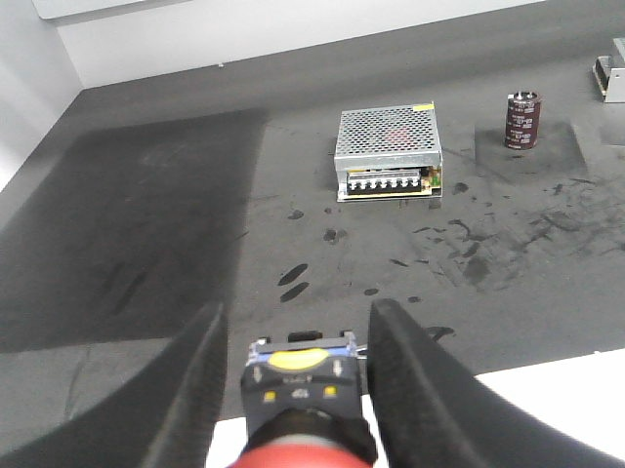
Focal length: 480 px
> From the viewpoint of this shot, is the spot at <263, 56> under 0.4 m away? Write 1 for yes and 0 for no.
0
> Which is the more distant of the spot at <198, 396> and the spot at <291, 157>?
spot at <291, 157>
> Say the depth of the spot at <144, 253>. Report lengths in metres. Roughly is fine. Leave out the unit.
0.45
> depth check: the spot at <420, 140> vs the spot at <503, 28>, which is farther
spot at <503, 28>
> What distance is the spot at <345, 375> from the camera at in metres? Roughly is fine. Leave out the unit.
0.11
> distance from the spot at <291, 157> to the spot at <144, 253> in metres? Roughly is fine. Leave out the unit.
0.20
